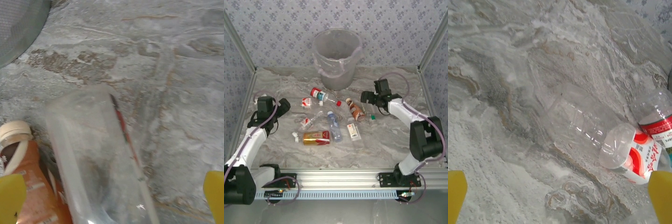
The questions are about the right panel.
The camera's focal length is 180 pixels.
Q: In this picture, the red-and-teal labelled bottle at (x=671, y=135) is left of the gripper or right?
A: right
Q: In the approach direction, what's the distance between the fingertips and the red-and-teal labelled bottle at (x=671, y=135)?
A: 157 millimetres
